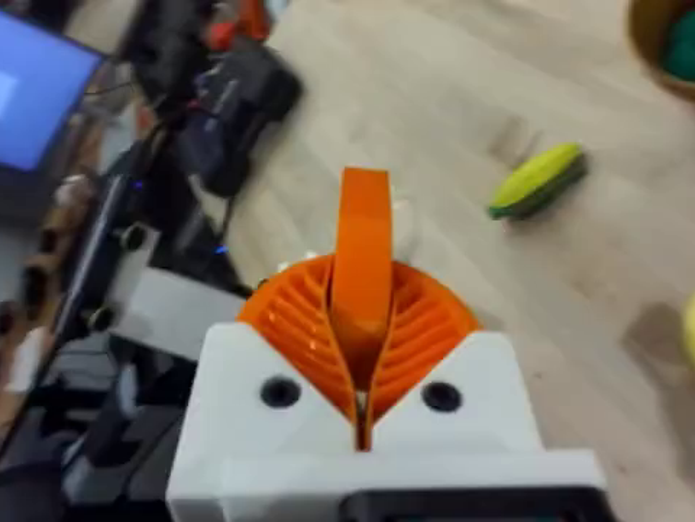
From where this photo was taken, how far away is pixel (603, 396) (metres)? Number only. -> 0.404
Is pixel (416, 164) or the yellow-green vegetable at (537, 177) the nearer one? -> yellow-green vegetable at (537, 177)
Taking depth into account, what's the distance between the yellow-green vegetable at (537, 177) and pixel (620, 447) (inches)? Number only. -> 8.7
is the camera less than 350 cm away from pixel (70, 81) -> yes
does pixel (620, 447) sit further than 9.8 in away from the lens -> yes
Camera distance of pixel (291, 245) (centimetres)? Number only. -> 72.7
